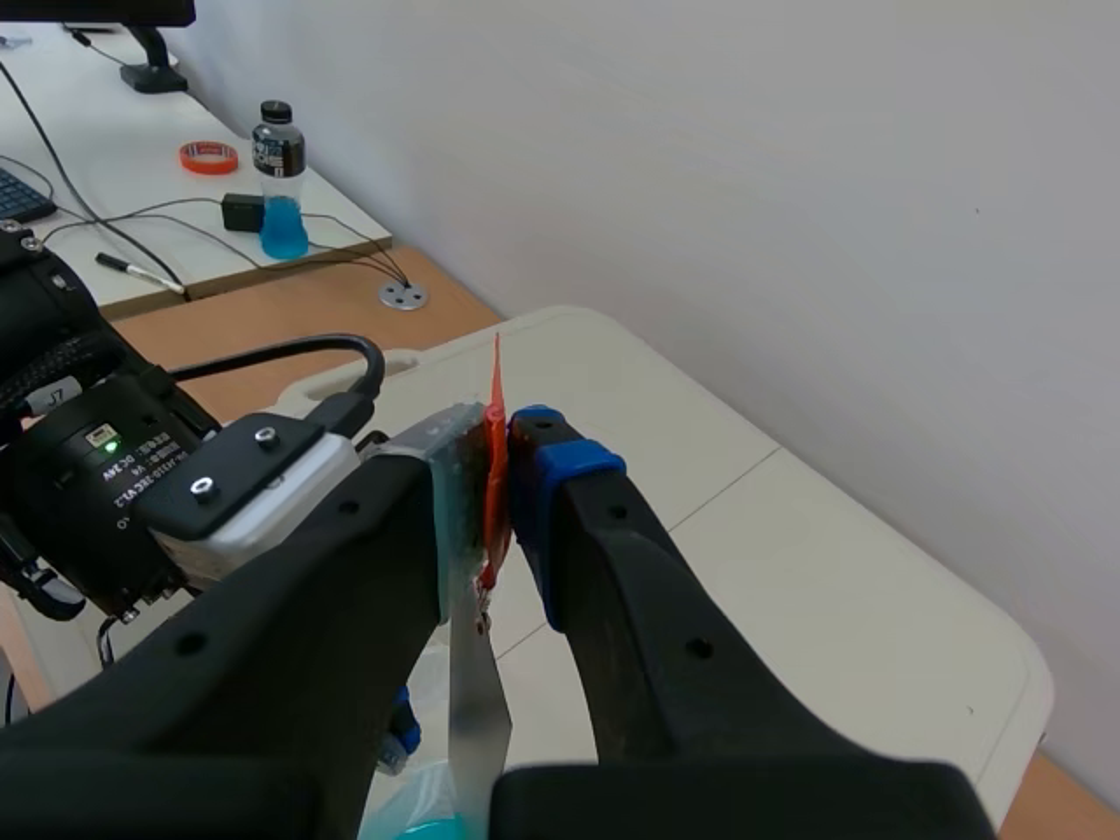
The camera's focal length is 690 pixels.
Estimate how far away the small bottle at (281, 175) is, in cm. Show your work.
Real span ≈ 23.2 cm
Endpoints: (275, 100), (288, 258)
Span in pixels = sqrt((288 - 275)^2 + (258 - 100)^2) = 159 px
Depth = focal length * real span / span in pixels = 690 * 23.2 / 159 = 100.7 cm
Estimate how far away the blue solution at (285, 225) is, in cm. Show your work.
Real span ≈ 9.3 cm
Endpoints: (285, 196), (285, 258)
Span in pixels = 258 - 196 = 62 px
Depth = focal length * real span / span in pixels = 690 * 9.3 / 62 = 103.5 cm
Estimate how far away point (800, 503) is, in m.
0.590
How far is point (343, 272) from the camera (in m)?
1.078
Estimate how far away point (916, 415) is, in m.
0.679
